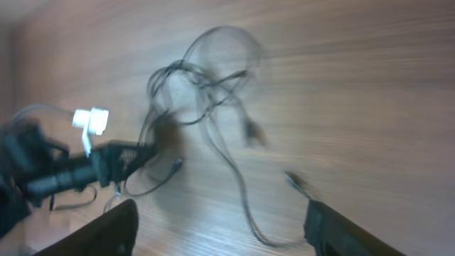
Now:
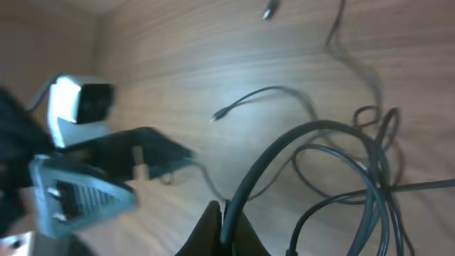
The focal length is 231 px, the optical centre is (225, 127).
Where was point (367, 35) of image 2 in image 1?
[236, 49]
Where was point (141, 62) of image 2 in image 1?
[62, 74]
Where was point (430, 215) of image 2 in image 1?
[286, 184]
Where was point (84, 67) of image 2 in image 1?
[2, 82]
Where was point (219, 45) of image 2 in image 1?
[129, 57]
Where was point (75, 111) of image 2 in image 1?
out of view
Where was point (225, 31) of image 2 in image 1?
[132, 44]
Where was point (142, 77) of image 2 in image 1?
[66, 90]
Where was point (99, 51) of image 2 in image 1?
[15, 63]
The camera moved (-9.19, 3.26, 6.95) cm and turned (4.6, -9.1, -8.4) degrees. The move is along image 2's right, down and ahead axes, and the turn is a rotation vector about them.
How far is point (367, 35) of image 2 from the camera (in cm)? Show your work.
In image 1: (236, 49)
Lens distortion: small
Without the rotation = (236, 49) rotated by (-4.6, 9.1, 8.4) degrees = (283, 73)
Shift in x = 283 − 367 = -84 px
Pixels from centre = 283 − 225 = 58 px
Depth = (focal length × move right − pixels from centre × move ahead) ÷ shift = (231 × (-9.19) − 58 × 6.95) ÷ (-84) = (-2122.89 − 403.1) ÷ (-84) = -2525.99 ÷ (-84) = 30.1 cm
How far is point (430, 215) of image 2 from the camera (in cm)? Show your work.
In image 1: (286, 184)
Lens distortion: small
Without the rotation = (286, 184) rotated by (-4.6, 9.1, 8.4) degrees = (318, 220)
Shift in x = 318 − 430 = -112 px
Pixels from centre = 318 − 225 = 93 px
Depth = (focal length × move right − pixels from centre × move ahead) ÷ shift = (231 × (-9.19) − 93 × 6.95) ÷ (-112) = (-2122.89 − 646.35) ÷ (-112) = -2769.24 ÷ (-112) = 24.7 cm
